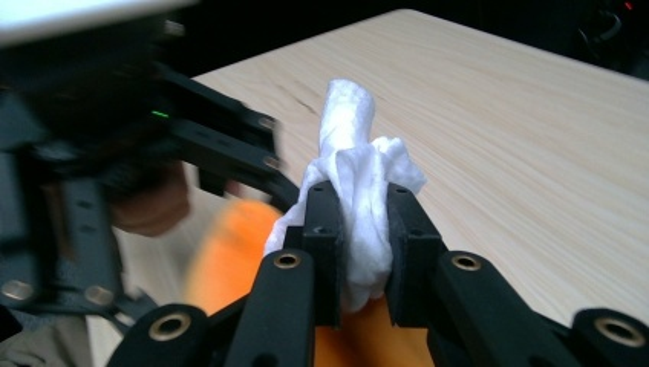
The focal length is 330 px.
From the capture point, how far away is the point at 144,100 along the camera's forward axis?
5.46 inches

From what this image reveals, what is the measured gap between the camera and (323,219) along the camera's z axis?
0.077 meters

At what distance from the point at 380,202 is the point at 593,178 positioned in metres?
0.291

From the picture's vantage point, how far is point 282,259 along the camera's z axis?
0.068m

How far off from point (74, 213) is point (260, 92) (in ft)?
1.147

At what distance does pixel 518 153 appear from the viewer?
316 mm

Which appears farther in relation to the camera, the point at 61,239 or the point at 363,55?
the point at 363,55

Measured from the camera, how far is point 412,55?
19.05 inches

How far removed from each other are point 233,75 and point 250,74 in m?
0.025

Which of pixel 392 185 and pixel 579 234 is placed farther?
pixel 579 234

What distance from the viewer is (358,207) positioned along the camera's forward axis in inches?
3.58

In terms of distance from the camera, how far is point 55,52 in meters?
0.101

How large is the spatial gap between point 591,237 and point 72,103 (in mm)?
320

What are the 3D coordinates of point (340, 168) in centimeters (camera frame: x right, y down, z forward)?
(0.5, -0.4, 9.3)

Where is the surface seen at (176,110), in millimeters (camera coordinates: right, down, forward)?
(-70, -34, 157)

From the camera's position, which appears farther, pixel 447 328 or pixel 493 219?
pixel 493 219

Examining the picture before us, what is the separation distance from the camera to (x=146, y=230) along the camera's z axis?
17.9cm

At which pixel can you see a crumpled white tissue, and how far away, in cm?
(355, 175), 9.5 cm
